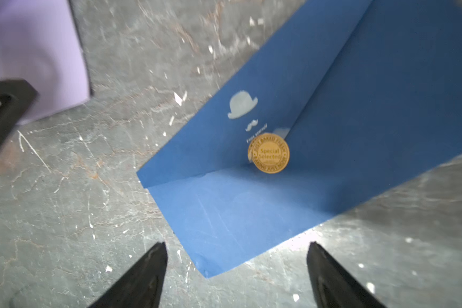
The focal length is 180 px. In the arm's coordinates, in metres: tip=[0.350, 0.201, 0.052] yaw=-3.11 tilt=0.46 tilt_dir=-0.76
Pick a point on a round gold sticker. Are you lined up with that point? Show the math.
Round gold sticker: at (269, 153)
Spot straight below the gripper: (257, 216)
Offset right in the picture ~ 0.007 m
Offset up in the picture ~ 0.045 m
Picture right, in the arm's axes = (cos(yaw), sin(yaw)) = (cos(-3.11), sin(-3.11)) = (-1.000, -0.032)
Picture up, in the arm's axes = (-sin(yaw), cos(yaw)) = (0.032, -1.000)
Move = offset right * picture right + offset up * picture up = 0.007 * (-1.000, -0.032) + 0.045 * (0.032, -1.000) = (-0.006, -0.045) m
Goal = tip + move = (0.350, 0.201) + (-0.006, -0.045) = (0.344, 0.156) m
Distance to move = sqrt((-0.006)**2 + (-0.045)**2) = 0.045 m
Lined up (within 0.02 m)? 0.045 >= 0.02, so no
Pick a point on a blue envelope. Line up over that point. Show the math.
Blue envelope: at (352, 128)
Spot straight below the gripper: (257, 216)
Offset right in the picture ~ 0.055 m
Offset up in the picture ~ 0.061 m
Picture right, in the arm's axes = (cos(yaw), sin(yaw)) = (cos(-3.11), sin(-3.11)) = (-1.000, -0.032)
Picture up, in the arm's axes = (-sin(yaw), cos(yaw)) = (0.032, -1.000)
Move = offset right * picture right + offset up * picture up = 0.055 * (-1.000, -0.032) + 0.061 * (0.032, -1.000) = (-0.053, -0.063) m
Goal = tip + move = (0.350, 0.201) + (-0.053, -0.063) = (0.297, 0.138) m
Distance to move = sqrt((-0.053)**2 + (-0.063)**2) = 0.082 m
Lined up already (within 0.02 m)? 0.082 >= 0.02, so no
